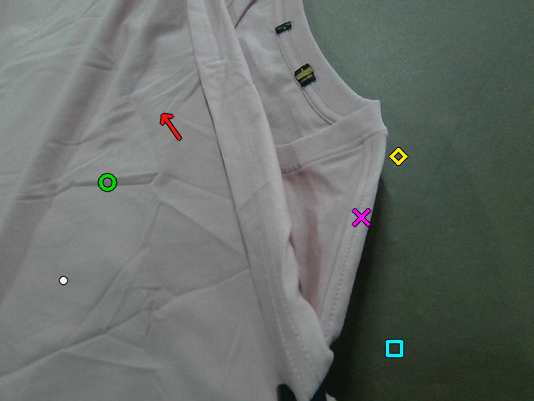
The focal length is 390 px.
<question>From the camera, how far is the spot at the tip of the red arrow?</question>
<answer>Approximately 29.2 cm.</answer>
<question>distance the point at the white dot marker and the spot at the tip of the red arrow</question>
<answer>Approximately 13.7 cm.</answer>
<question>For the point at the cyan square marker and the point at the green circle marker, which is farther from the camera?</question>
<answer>The point at the green circle marker.</answer>
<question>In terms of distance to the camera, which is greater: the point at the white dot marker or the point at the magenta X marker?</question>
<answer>The point at the white dot marker.</answer>
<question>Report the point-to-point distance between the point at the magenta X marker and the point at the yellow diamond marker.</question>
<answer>Approximately 4.8 cm.</answer>
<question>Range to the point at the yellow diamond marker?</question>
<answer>Approximately 23.3 cm.</answer>
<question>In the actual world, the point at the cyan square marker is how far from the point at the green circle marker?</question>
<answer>Approximately 22.1 cm.</answer>
